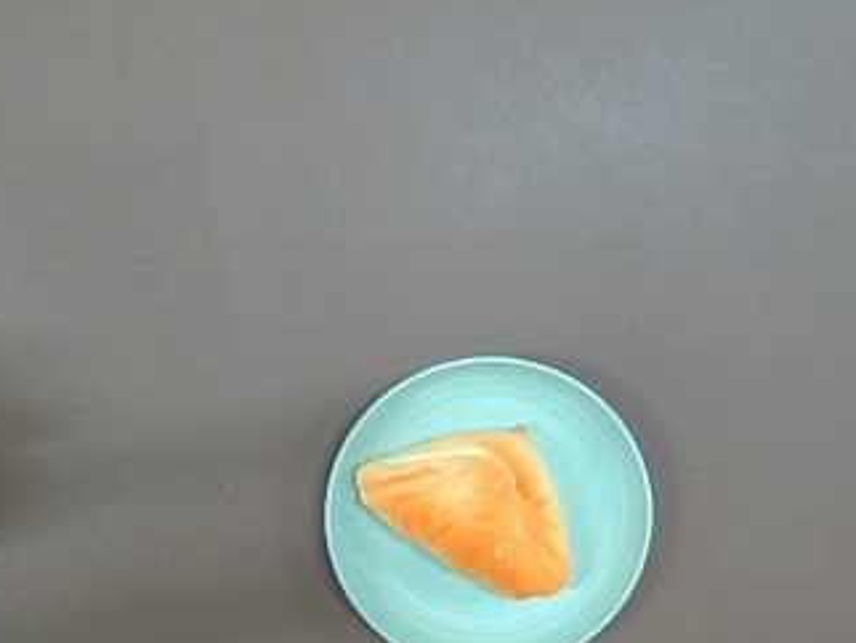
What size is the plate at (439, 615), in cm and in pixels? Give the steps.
Real span ≈ 20.0 cm
Opposite edges: (374, 629), (602, 402)
Span in the image = √((602 - 374)² + (629 - 402)²) = 322 px
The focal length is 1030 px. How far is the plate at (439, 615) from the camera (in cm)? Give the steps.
Depth = focal length · real span / span in the image = 1030 · 20.0 / 322 = 64.0 cm
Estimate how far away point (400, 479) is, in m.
0.611
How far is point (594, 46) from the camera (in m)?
0.599
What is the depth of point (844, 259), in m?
0.622
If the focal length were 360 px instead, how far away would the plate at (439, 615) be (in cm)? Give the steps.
Depth = focal length · real span / span in the image = 360 · 20.0 / 322 = 22.4 cm
